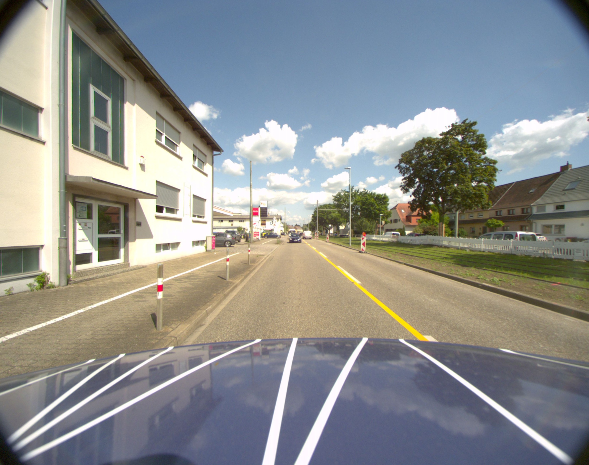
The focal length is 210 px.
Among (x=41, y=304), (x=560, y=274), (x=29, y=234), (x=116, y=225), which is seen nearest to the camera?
(x=41, y=304)

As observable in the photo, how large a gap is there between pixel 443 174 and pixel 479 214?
25434 millimetres

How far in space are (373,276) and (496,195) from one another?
44940 millimetres

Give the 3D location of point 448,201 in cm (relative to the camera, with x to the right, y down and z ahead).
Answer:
(1802, -389, 2438)

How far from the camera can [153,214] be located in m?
8.68

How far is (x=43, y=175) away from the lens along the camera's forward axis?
189 inches

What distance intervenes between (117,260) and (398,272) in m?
10.6

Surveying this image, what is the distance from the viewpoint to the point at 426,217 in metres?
25.1

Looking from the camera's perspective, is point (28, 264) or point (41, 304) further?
point (28, 264)

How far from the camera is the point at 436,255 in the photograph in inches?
599

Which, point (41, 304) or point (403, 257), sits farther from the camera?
point (403, 257)

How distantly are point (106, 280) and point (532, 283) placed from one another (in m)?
13.5

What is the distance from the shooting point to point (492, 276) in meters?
7.91

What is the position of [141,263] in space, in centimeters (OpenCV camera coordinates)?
(-599, 112, 804)

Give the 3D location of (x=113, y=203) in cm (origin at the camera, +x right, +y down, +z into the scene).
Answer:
(-601, -103, 684)

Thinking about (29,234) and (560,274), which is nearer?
(29,234)

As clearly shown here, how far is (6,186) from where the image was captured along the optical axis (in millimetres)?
4238

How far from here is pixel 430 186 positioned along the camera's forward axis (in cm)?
2323

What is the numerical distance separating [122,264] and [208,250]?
258 inches

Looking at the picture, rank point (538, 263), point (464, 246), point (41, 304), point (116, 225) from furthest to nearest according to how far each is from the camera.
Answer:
1. point (464, 246)
2. point (538, 263)
3. point (116, 225)
4. point (41, 304)

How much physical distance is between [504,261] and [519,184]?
114 ft

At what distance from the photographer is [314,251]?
1650cm

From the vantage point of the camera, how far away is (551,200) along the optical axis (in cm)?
2711
